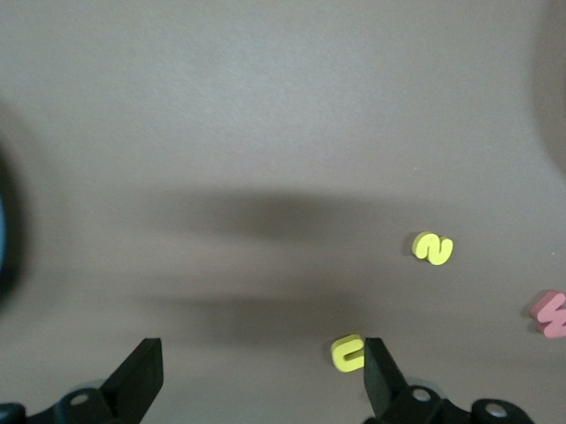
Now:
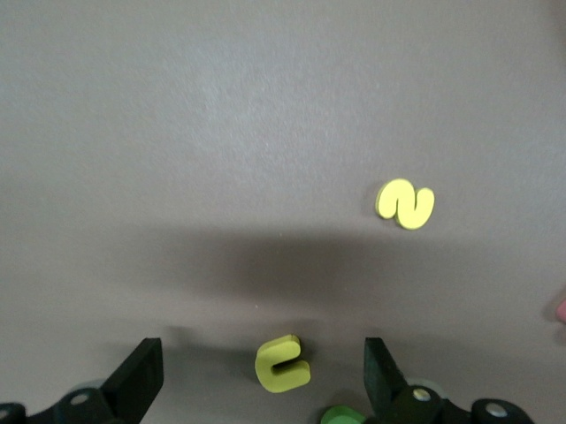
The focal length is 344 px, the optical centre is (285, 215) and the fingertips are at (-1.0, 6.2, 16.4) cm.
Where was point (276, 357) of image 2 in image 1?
[346, 350]
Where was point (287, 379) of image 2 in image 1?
[353, 363]
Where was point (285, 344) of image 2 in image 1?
[352, 341]
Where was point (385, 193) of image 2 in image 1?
[420, 243]
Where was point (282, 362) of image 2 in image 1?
[348, 352]
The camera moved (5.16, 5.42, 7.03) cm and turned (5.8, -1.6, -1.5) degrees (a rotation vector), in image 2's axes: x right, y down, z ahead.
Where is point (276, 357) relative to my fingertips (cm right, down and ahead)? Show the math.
Match in image 1: (346, 350)
Lens distortion: small
Corrected for the turn = (346, 350) rotated by (-5.8, 1.6, 1.5) degrees = (355, 395)
Shift in x = 355 − 276 = 79 px
Pixels from centre = 355 − 285 = 70 px
Depth = (focal length × move right − pixels from centre × move ahead) ÷ shift = (344 × 5.16 − 70 × 7.03) ÷ 79 = (1775.04 − 492.1) ÷ 79 = 1282.94 ÷ 79 = 16.2 cm
Right of the camera = (x − centre x) × depth ÷ focal length = (276 − 285) × 16.2 ÷ 344 = -0.4 cm
Down from the camera = (y − centre y) × depth ÷ focal length = (357 − 215) × 16.2 ÷ 344 = 6.7 cm
Offset = (right, down, depth) − fingertips = (-0.4, 6.7, 16.2) − (-1.0, 6.2, 16.4) = (0.6, 0.5, -0.2) cm
Between the fingers? yes
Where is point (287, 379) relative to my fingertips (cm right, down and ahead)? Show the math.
Match in image 1: (353, 363)
Lens distortion: small
Corrected for the turn = (353, 363) rotated by (-5.8, 1.6, 1.5) degrees = (362, 409)
Shift in x = 362 − 287 = 75 px
Pixels from centre = 362 − 285 = 77 px
Depth = (focal length × move right − pixels from centre × move ahead) ÷ shift = (344 × 5.16 − 77 × 7.03) ÷ 75 = (1775.04 − 541.31) ÷ 75 = 1233.73 ÷ 75 = 16.4 cm
Right of the camera = (x − centre x) × depth ÷ focal length = (287 − 285) × 16.4 ÷ 344 = 0.1 cm
Down from the camera = (y − centre y) × depth ÷ focal length = (379 − 215) × 16.4 ÷ 344 = 7.8 cm
Offset = (right, down, depth) − fingertips = (0.1, 7.8, 16.4) − (-1.0, 6.2, 16.4) = (1.1, 1.6, 0.0) cm
Between the fingers? maybe
